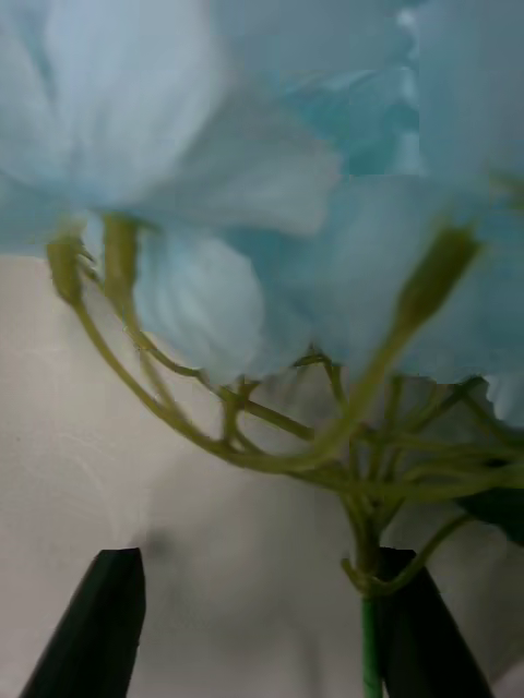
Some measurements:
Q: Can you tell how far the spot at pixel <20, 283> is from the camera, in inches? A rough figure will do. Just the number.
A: 4
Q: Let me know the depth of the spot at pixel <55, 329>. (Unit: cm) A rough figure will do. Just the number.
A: 10
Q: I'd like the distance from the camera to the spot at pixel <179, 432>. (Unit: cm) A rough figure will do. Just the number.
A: 10
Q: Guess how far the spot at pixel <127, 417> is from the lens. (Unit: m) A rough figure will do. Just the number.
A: 0.10
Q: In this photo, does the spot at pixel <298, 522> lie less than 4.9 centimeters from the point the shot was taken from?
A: Nope
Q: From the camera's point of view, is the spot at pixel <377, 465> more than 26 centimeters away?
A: Nope
